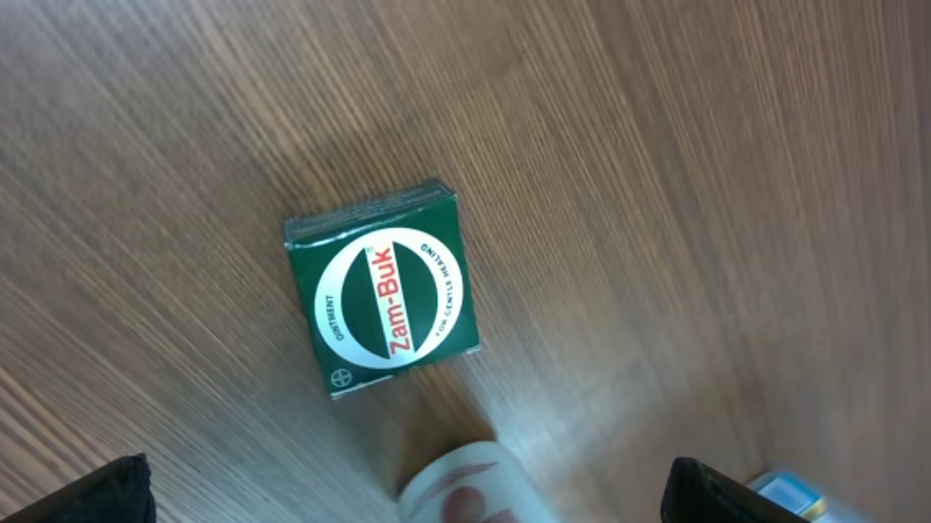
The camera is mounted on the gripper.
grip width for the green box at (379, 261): 2.4 inches.
